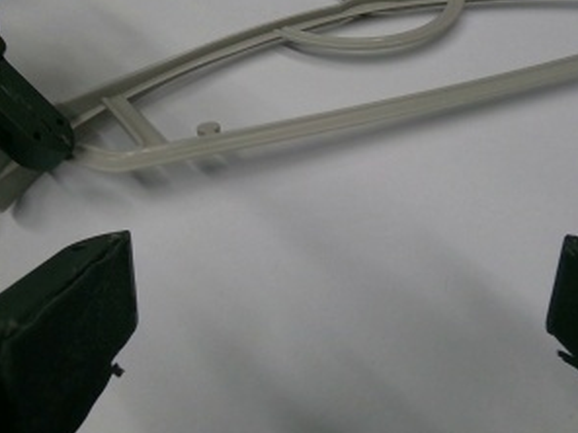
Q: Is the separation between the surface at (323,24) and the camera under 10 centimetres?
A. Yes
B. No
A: B.
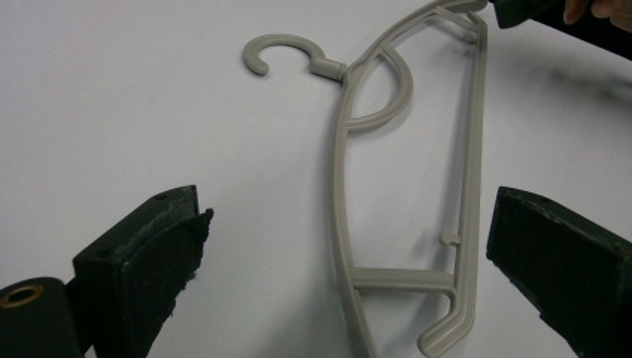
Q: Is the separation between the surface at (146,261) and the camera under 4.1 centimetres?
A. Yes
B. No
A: B.
